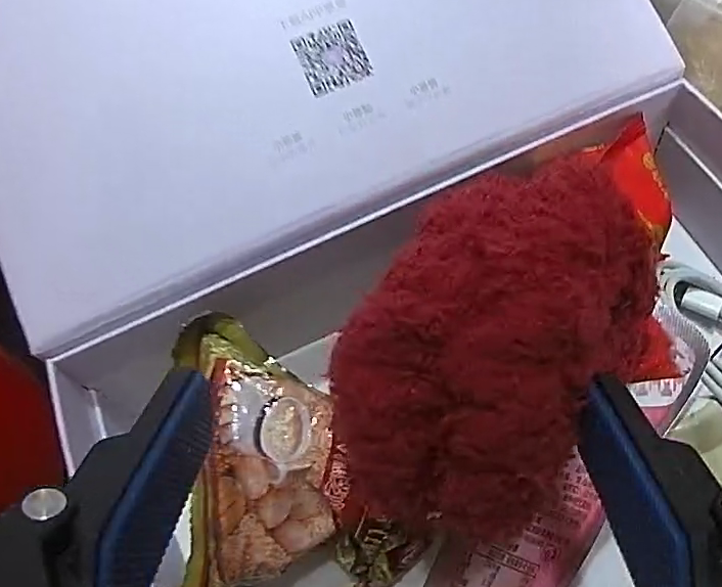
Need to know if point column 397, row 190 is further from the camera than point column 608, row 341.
yes
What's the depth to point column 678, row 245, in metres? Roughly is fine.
around 0.21 m
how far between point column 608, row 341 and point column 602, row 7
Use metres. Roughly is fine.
around 0.12 m
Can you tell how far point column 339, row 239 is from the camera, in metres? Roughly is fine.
around 0.17 m
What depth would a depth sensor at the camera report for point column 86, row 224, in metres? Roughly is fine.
around 0.16 m
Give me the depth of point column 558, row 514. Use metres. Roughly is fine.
around 0.15 m
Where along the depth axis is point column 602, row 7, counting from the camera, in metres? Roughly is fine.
around 0.18 m
